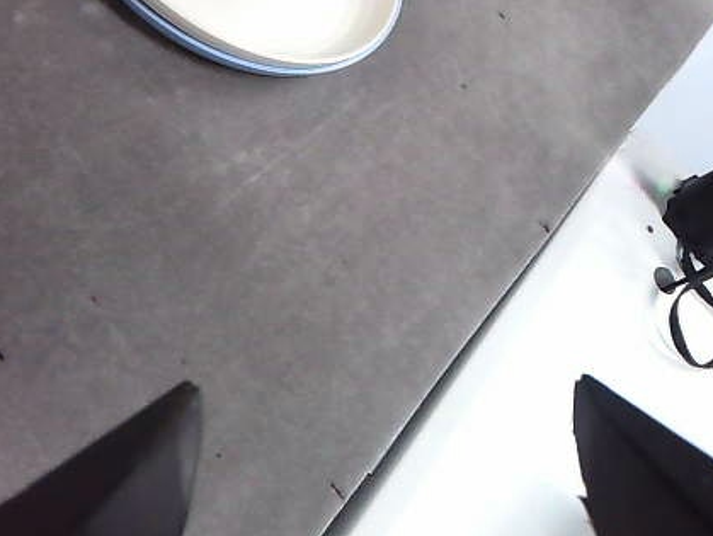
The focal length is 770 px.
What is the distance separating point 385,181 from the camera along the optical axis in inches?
17.43

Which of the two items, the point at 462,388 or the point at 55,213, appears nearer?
the point at 55,213

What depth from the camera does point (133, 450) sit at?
0.328 ft

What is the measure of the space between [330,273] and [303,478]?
10.3cm

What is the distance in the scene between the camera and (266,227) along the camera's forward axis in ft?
1.30

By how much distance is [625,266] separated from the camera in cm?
51.7

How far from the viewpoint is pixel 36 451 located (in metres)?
0.32

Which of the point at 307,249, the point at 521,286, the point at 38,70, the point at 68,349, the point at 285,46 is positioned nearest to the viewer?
the point at 68,349

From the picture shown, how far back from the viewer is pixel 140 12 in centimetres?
38.3

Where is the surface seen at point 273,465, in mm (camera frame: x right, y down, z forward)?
(-38, 89, 360)

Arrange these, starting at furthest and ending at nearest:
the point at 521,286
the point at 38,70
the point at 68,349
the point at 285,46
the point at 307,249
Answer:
the point at 521,286 > the point at 285,46 > the point at 307,249 > the point at 38,70 > the point at 68,349

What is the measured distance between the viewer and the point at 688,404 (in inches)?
19.85

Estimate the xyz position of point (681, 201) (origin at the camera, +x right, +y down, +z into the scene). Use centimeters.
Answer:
(23.1, -4.7, 54.0)

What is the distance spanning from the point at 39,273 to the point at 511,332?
0.26 m

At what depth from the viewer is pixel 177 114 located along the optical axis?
39.0 centimetres

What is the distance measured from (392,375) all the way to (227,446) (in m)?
0.10

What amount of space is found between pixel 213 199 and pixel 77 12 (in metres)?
0.11

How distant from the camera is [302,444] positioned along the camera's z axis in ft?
1.22

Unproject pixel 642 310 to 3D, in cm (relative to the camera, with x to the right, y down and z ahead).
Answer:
(19.0, 2.8, 51.1)

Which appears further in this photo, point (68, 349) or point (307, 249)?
point (307, 249)

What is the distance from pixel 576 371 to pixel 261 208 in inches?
8.48

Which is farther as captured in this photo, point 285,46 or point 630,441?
point 285,46

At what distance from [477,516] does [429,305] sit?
11.1 centimetres
